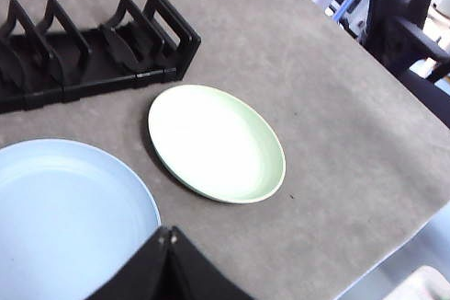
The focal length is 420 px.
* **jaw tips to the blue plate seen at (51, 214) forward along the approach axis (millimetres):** 257
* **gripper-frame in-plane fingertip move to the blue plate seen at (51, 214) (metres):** 0.12 left / 0.13 down
